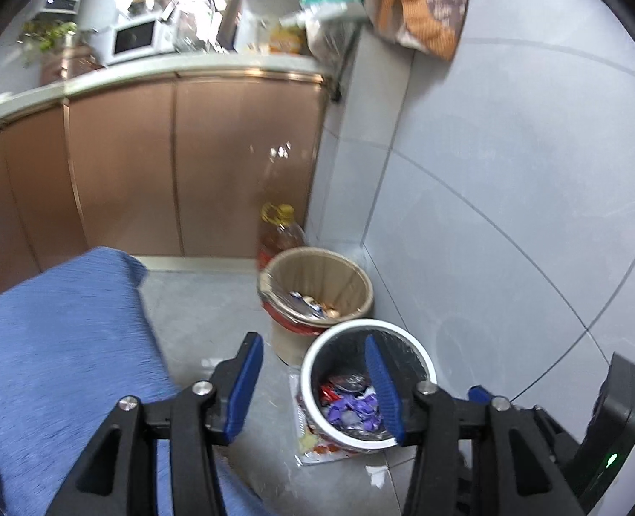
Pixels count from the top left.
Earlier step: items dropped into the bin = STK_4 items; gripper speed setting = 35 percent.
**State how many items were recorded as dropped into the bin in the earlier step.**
STK_4 items

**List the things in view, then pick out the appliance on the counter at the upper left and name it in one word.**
Microwave

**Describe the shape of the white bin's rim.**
The white bin's rim is round.

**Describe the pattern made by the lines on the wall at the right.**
Thin lines divide the pale grey wall into large tiles.

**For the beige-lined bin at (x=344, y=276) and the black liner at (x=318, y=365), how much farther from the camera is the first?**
roughly 29.3 cm

